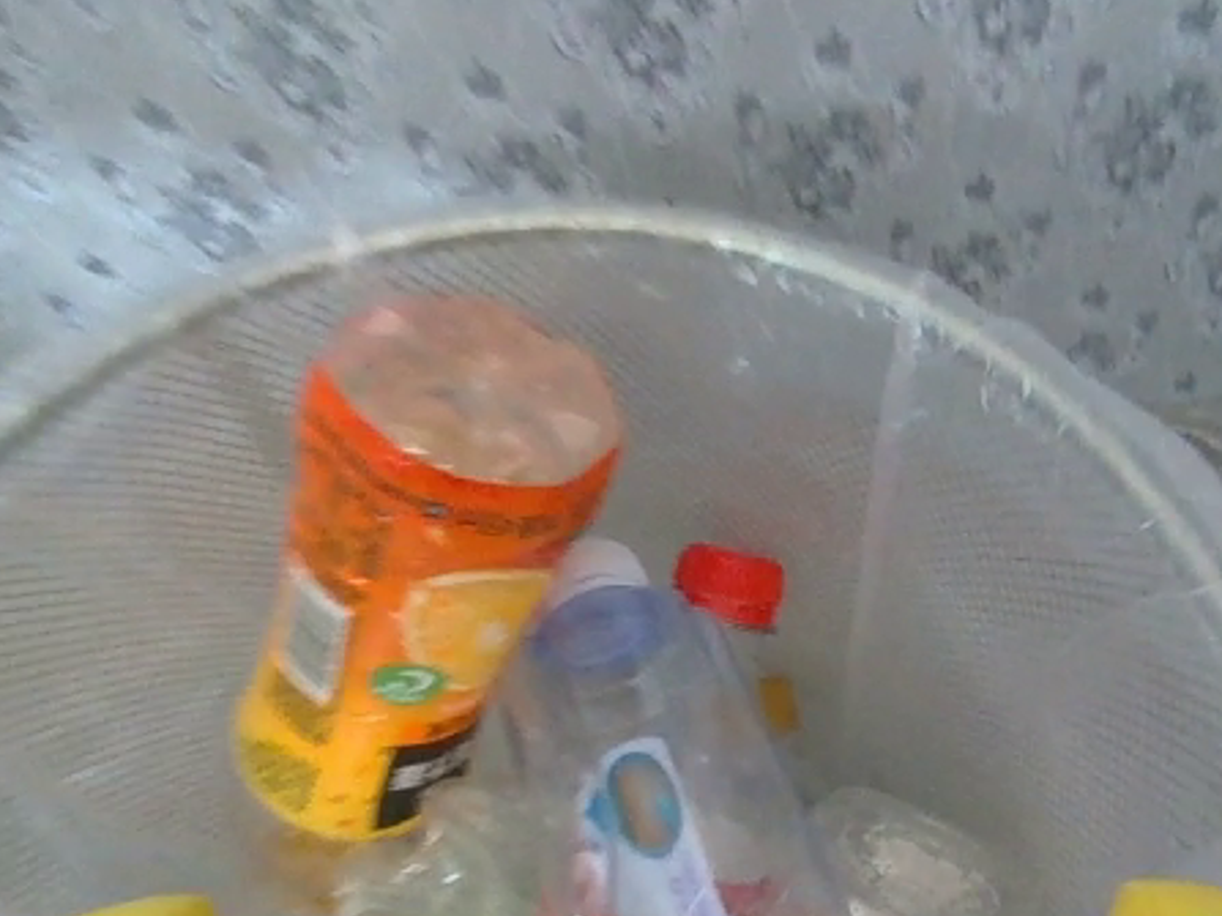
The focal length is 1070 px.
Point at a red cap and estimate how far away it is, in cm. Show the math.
Location: (734, 583)
Edge pixels: (677, 575), (781, 598)
Size in pixels = sqrt((781 - 677)**2 + (598 - 575)**2) = 107 px
Physical size ~ 2.8 cm
Depth = focal length * physical size / size in pixels = 1070 * 2.8 / 107 = 28.0 cm
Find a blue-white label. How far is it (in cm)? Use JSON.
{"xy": [660, 884], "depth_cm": 23.2}
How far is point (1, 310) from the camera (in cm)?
44.7
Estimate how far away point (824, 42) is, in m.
0.345
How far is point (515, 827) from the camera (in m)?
0.244
